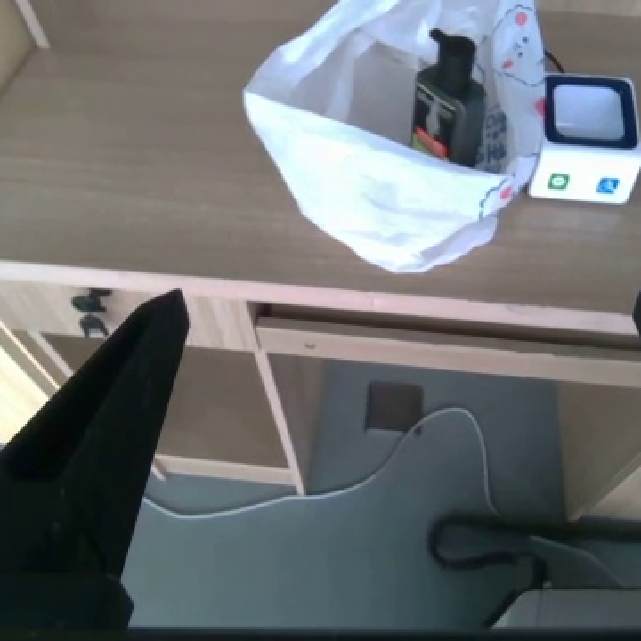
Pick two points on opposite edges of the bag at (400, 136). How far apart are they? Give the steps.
Real span ≈ 24.2 cm
Opposite edges: (259, 136), (542, 136)
Apparent span = 542 − 259 = 283 px
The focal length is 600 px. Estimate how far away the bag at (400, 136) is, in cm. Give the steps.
Distance = focal length × real span ÷ apparent span = 600 × 24.2 ÷ 283 = 51.3 cm
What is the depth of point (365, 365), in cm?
128.4
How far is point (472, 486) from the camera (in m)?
1.129
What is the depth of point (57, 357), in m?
0.742
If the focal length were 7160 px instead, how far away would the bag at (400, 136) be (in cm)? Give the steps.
Distance = focal length × real span ÷ apparent span = 7160 × 24.2 ÷ 283 = 612.3 cm
